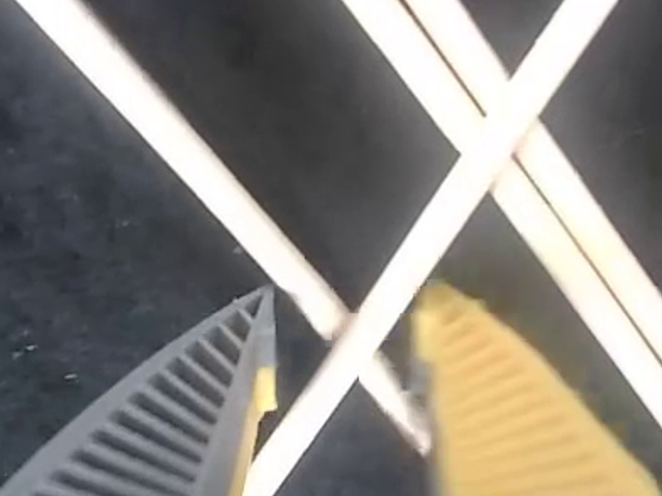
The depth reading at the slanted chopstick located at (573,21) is 4.1 inches.
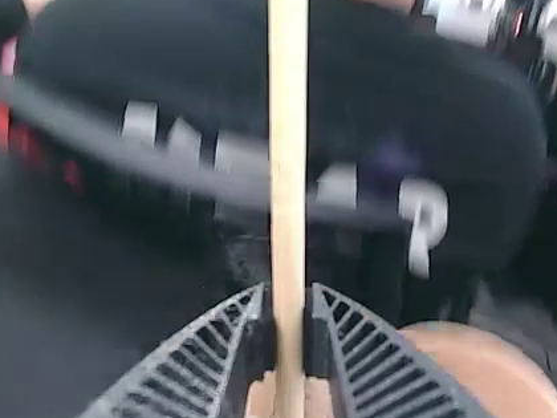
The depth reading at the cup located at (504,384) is 9.6 inches.
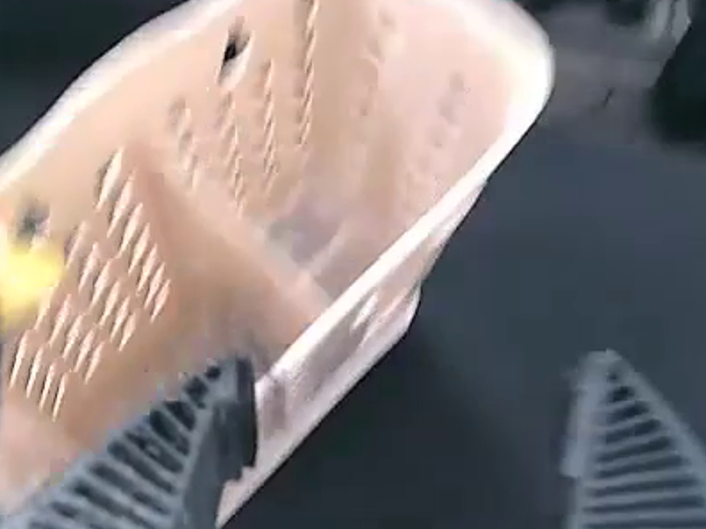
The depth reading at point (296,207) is 14.0 inches.
